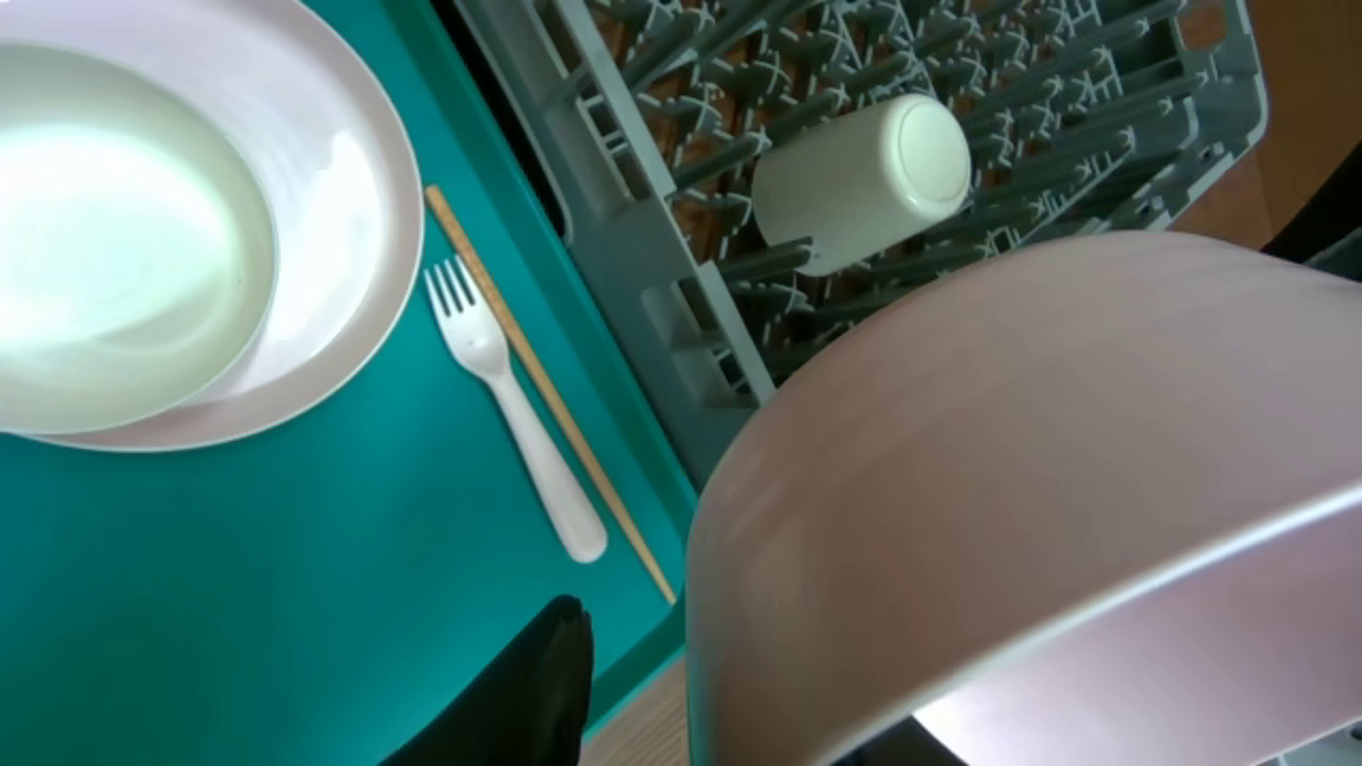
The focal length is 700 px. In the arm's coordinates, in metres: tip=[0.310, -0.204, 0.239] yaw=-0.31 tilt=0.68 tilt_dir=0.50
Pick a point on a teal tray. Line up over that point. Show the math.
Teal tray: pixel (267, 586)
Going straight down, the gripper lands at: (675, 628)
Error right in the picture ≈ -0.057 m
Error up in the picture ≈ -0.049 m, after correcting for the viewing angle (in raw pixels, the point is above the landing spot)
Picture right, in the arm's axes = (cos(yaw), sin(yaw)) = (cos(-0.31), sin(-0.31)) = (0.952, -0.305)
Picture up, in the arm's axes = (-sin(yaw), cos(yaw)) = (0.305, 0.952)
Move = error right × picture right + error up × picture up = -0.057 × (0.952, -0.305) + (-0.049) × (0.305, 0.952) = (-0.069, -0.029) m
Goal = tip + move = (0.310, -0.204) + (-0.069, -0.029) = (0.241, -0.233) m
Distance to move = √((-0.069)² + (-0.029)²) = 0.075 m
Lined up before the move (within 0.02 m)? 0.075 ≥ 0.02, so no
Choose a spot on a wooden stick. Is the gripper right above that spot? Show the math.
Wooden stick: pixel (437, 201)
Going straight down, the gripper lands at: (675, 628)
Error right in the picture ≈ 0.007 m, after correcting for the viewing angle (in raw pixels, the point is left of the landing spot)
Error up in the picture ≈ 0.118 m
Picture right, in the arm's axes = (cos(yaw), sin(yaw)) = (cos(-0.31), sin(-0.31)) = (0.952, -0.305)
Picture up, in the arm's axes = (-sin(yaw), cos(yaw)) = (0.305, 0.952)
Move = error right × picture right + error up × picture up = 0.007 × (0.952, -0.305) + 0.118 × (0.305, 0.952) = (0.043, 0.110) m
Goal = tip + move = (0.310, -0.204) + (0.043, 0.110) = (0.353, -0.094) m
Distance to move = √(0.043² + 0.110²) = 0.118 m
Lined up (within 0.02 m)? 0.118 ≥ 0.02, so no
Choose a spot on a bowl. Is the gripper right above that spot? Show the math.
Bowl: pixel (139, 247)
Going straight down, the gripper lands at: (675, 628)
Error right in the picture ≈ -0.100 m
Error up in the picture ≈ 0.086 m
Picture right, in the arm's axes = (cos(yaw), sin(yaw)) = (cos(-0.31), sin(-0.31)) = (0.952, -0.305)
Picture up, in the arm's axes = (-sin(yaw), cos(yaw)) = (0.305, 0.952)
Move = error right × picture right + error up × picture up = -0.100 × (0.952, -0.305) + 0.086 × (0.305, 0.952) = (-0.069, 0.112) m
Goal = tip + move = (0.310, -0.204) + (-0.069, 0.112) = (0.241, -0.092) m
Distance to move = √((-0.069)² + 0.112²) = 0.132 m
Lined up (within 0.02 m)? 0.132 ≥ 0.02, so no
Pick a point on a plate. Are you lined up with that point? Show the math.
Plate: pixel (247, 56)
Going straight down, the gripper lands at: (675, 628)
Error right in the picture ≈ -0.067 m
Error up in the picture ≈ 0.166 m
Picture right, in the arm's axes = (cos(yaw), sin(yaw)) = (cos(-0.31), sin(-0.31)) = (0.952, -0.305)
Picture up, in the arm's axes = (-sin(yaw), cos(yaw)) = (0.305, 0.952)
Move = error right × picture right + error up × picture up = -0.067 × (0.952, -0.305) + 0.166 × (0.305, 0.952) = (-0.013, 0.178) m
Goal = tip + move = (0.310, -0.204) + (-0.013, 0.178) = (0.297, -0.026) m
Distance to move = √((-0.013)² + 0.178²) = 0.178 m
Lined up (within 0.02 m)? 0.178 ≥ 0.02, so no
